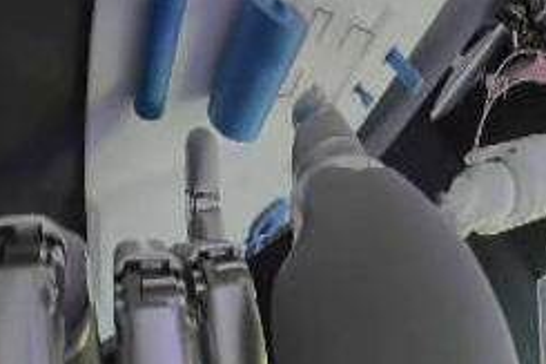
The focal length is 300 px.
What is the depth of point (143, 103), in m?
0.12
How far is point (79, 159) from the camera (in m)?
0.13
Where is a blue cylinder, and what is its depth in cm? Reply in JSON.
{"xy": [268, 32], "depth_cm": 11.9}
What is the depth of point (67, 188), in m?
0.14
